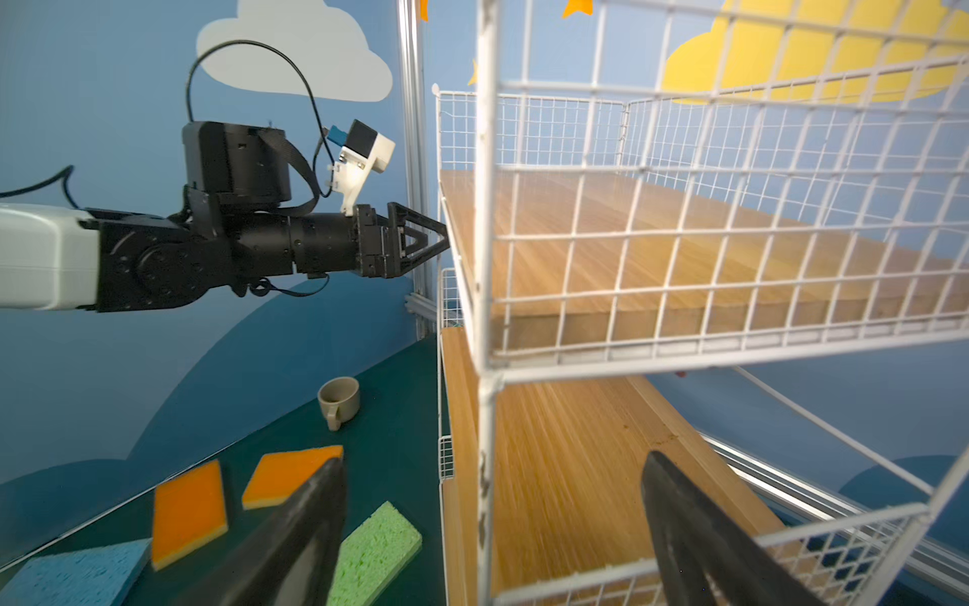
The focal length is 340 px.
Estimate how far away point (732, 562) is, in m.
0.062
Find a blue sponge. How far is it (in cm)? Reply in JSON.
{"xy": [89, 577], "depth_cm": 37.9}
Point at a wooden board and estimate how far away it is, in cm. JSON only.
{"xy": [580, 432], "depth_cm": 26.2}
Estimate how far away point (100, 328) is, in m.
0.465
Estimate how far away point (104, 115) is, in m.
0.417
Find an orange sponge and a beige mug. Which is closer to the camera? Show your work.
Orange sponge: pixel (190, 499), depth ≈ 45.8 cm
Beige mug: pixel (338, 396), depth ≈ 61.5 cm
Compare the depths: 45.8 < 61.5
Closer to the camera: orange sponge
